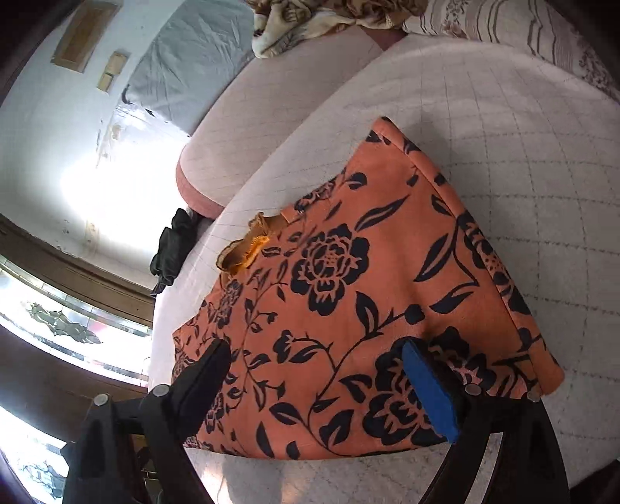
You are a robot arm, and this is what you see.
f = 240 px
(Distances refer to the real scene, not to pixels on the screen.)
From point (261, 351), how far is point (250, 323)? A rough figure will do. Answer in a sentence.
=> It's about 4 cm.
From point (140, 224), how far is point (291, 119)? A rough figure will do. Answer in a sentence.
=> It's about 97 cm.
From point (314, 164), how far is point (460, 301)? A rough figure will do. Answer in a sentence.
=> It's about 29 cm.
closer to camera: point (297, 232) or point (314, 164)? Tell me briefly.
=> Point (297, 232), it seems.
depth from camera for point (140, 224)
A rough figure will do. Answer in a sentence.
=> It's 96 cm away.
